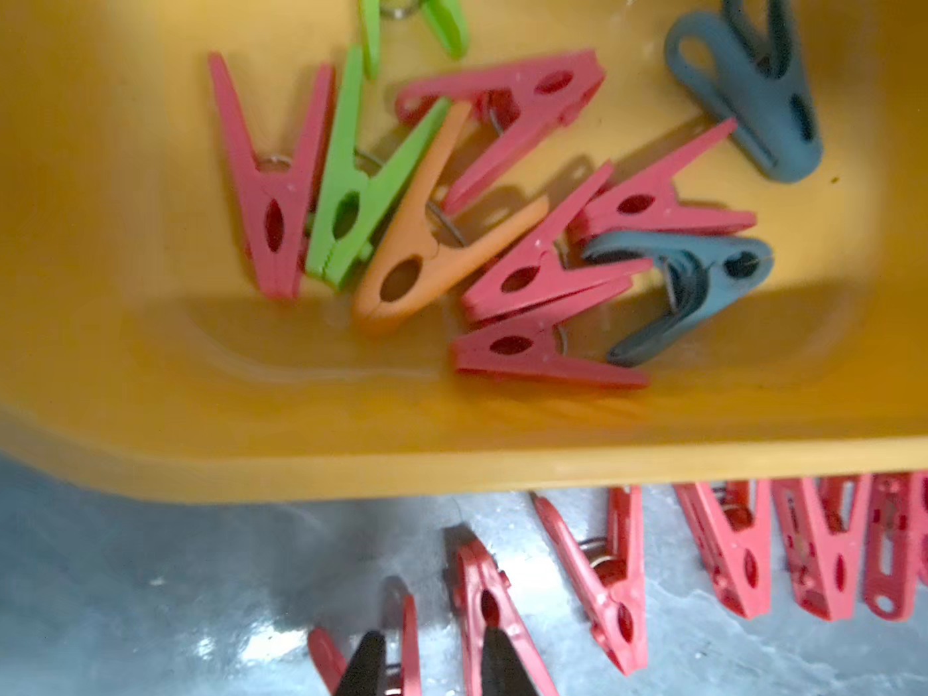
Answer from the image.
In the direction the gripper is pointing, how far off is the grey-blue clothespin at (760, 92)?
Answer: 3.4 in.
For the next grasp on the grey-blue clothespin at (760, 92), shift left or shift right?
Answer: Right.
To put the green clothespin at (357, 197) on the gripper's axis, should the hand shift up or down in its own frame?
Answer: Up.
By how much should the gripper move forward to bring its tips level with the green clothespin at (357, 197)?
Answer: 2.4 in.
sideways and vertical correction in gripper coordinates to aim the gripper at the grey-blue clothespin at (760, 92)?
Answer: 3.5 in right and 4.1 in up.
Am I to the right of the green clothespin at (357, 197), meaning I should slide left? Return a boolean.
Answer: True
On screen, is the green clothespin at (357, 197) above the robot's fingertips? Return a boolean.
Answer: True.
